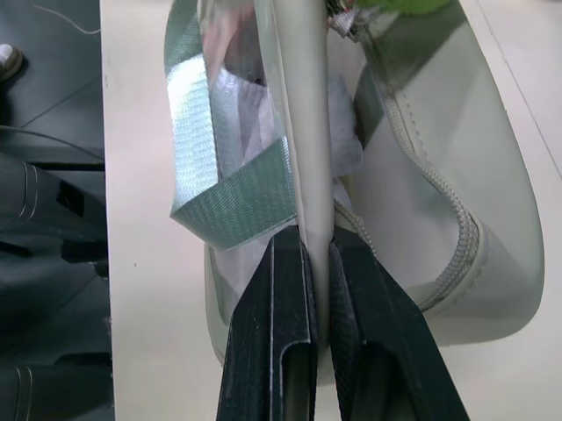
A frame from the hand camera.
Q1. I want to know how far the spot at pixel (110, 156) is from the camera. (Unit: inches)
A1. 9.7

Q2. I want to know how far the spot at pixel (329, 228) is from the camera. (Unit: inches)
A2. 3.1

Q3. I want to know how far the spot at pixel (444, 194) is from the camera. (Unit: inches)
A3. 4.2

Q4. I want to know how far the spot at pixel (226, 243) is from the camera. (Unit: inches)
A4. 5.3

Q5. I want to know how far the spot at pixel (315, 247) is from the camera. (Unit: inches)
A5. 3.0

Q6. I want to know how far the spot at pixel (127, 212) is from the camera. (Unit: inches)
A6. 9.2

